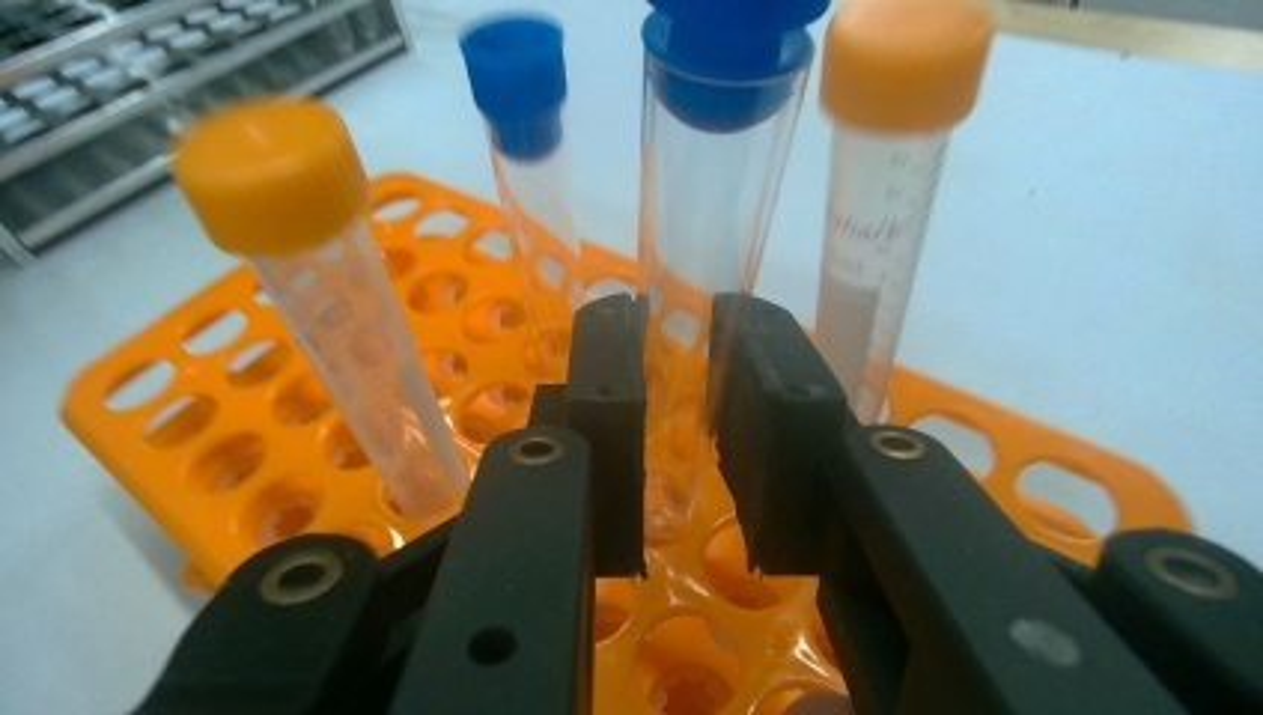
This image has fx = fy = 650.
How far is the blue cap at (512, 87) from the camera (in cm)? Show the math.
Physical size ≈ 1.4 cm
Endpoints: (475, 90), (564, 83)
Size in pixels = √((564 − 475)² + (90 − 83)²) = 89 px
Distance = focal length × physical size / size in pixels = 650 × 1.4 / 89 = 10.2 cm
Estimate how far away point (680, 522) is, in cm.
12.6
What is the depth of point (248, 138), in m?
0.078
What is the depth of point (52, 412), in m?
0.232
